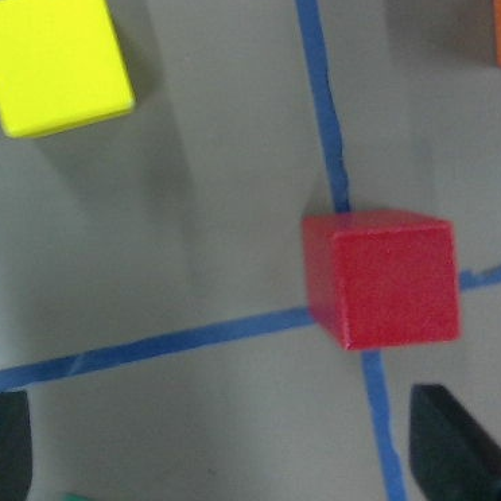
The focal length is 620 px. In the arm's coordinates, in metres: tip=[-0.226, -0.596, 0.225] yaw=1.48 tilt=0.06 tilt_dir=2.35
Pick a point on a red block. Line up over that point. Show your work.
Red block: at (383, 282)
Where the gripper would land: (182, 272)
Gap right in the image: about 0.079 m
Gap up in the image: about 0.008 m
Image right, in the arm's axes = (cos(yaw), sin(yaw)) = (cos(1.48), sin(1.48)) = (0.091, 0.996)
Image up, in the arm's axes = (-sin(yaw), cos(yaw)) = (-0.996, 0.091)
Move = gap right * image right + gap up * image up = 0.079 * (0.091, 0.996) + 0.008 * (-0.996, 0.091) = (-0.001, 0.079) m
New position = tip + move = (-0.226, -0.596) + (-0.001, 0.079) = (-0.227, -0.517) m
Distance to move = sqrt((-0.001)^2 + 0.079^2) = 0.079 m
Lined up to begin with (within 0.02 m)? 0.079 >= 0.02, so no
